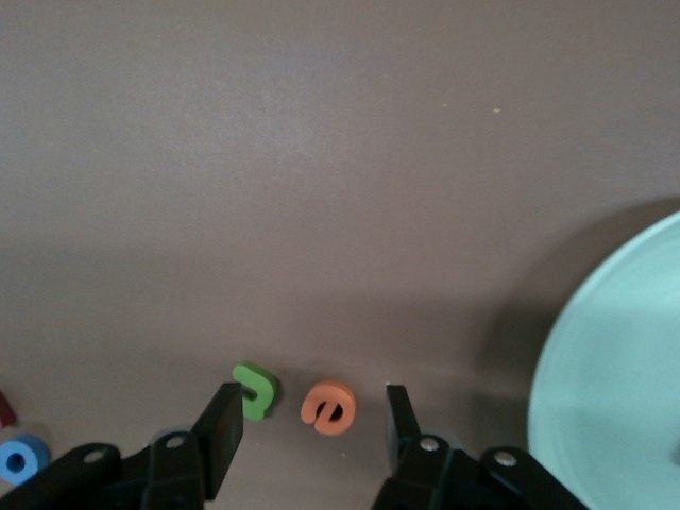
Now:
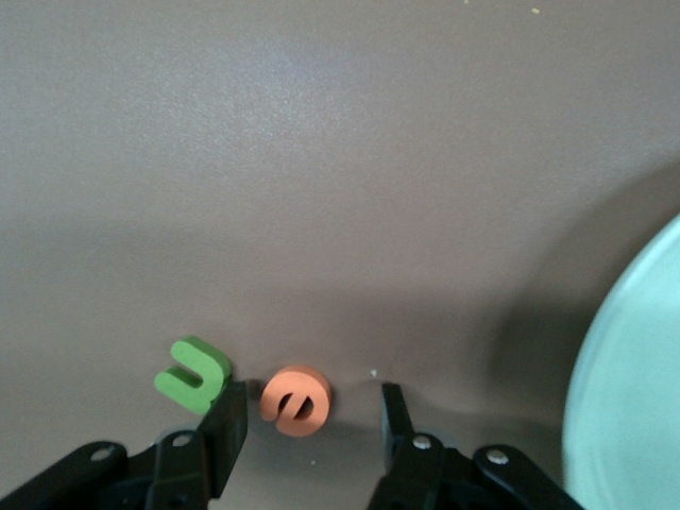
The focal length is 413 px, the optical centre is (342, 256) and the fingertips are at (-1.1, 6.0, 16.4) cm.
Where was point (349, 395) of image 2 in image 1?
[369, 400]
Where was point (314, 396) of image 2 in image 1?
[343, 403]
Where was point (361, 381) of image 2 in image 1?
[379, 388]
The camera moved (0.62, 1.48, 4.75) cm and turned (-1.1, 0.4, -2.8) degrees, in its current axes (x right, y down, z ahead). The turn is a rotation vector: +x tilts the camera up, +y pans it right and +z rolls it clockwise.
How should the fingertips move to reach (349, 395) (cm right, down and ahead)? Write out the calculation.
Same point in image 1: (369, 400)
Lens distortion: small, but the parallax is too slight for a reliable depth
Depth by eye ~ 15.8 cm
Right of the camera = (x - centre x) * depth / focal length = (349 - 342) * 15.8 / 413 = 0.3 cm
Down from the camera = (y - centre y) * depth / focal length = (395 - 256) * 15.8 / 413 = 5.3 cm
From the fingertips = (right, down, depth) - fingertips = (0.3, 5.3, 15.8) - (-1.1, 6.0, 16.4) = (1.4, -0.7, -0.6) cm
Between the fingers? yes
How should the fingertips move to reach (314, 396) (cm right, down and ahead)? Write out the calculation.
Same point in image 1: (343, 403)
Lens distortion: small
Corrected for the turn = (343, 403) rotated by (1.1, -0.4, 2.8) degrees = (333, 394)
Disparity in x = 333 - 314 = 19 px
Pixels from centre = 333 - 342 = -9 px
Depth = (focal length * move right - pixels from centre * move ahead) / disparity = (413 * 0.62 - (-9) * 4.75) / 19 = (256.06 - (-42.75)) / 19 = 298.81 / 19 = 15.7 cm
Right of the camera = (x - centre x) * depth / focal length = (314 - 342) * 15.7 / 413 = -1.1 cm
Down from the camera = (y - centre y) * depth / focal length = (396 - 256) * 15.7 / 413 = 5.3 cm
From the fingertips = (right, down, depth) - fingertips = (-1.1, 5.3, 15.7) - (-1.1, 6.0, 16.4) = (0.0, -0.7, -0.7) cm
Between the fingers? yes
